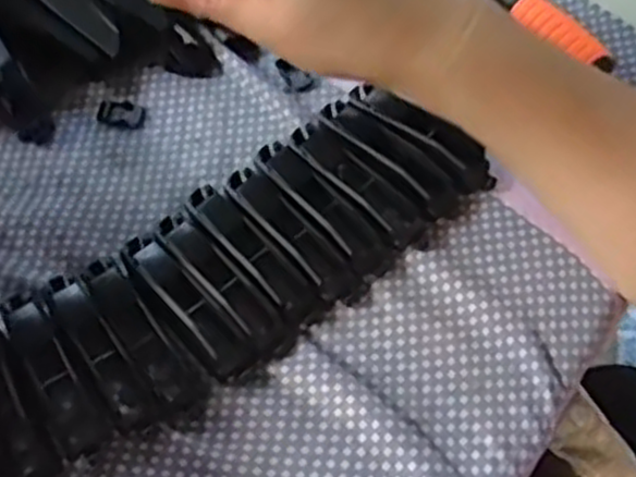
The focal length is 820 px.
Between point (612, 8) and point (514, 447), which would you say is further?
point (612, 8)

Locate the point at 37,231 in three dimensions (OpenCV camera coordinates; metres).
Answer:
(-0.123, -0.003, 0.357)

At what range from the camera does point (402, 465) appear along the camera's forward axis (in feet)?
1.009

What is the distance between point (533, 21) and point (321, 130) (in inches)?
4.81

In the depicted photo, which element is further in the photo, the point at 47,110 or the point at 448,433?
the point at 47,110

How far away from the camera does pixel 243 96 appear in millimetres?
391

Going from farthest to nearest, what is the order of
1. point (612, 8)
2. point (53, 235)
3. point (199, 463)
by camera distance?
point (612, 8), point (53, 235), point (199, 463)

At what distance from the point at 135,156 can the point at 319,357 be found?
13.1 cm

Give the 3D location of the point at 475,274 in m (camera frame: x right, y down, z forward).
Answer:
(0.066, 0.015, 0.347)

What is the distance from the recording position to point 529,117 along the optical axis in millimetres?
305

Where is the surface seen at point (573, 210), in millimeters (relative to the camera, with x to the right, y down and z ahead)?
(101, -11, 326)

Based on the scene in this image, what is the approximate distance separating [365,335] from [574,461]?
0.268 m

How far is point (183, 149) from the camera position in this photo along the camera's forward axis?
0.379 metres

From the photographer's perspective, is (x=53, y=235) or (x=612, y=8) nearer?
(x=53, y=235)

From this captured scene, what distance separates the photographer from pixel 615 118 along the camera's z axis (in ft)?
1.050

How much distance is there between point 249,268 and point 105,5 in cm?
15.4

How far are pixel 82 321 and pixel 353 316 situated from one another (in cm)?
11.0

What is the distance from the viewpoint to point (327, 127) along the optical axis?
0.368m

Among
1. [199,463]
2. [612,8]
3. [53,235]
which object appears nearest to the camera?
[199,463]

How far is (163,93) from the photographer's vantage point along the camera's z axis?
394 millimetres

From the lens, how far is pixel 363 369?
32.9cm

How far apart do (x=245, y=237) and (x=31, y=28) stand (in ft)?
0.497

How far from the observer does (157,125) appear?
15.18 inches
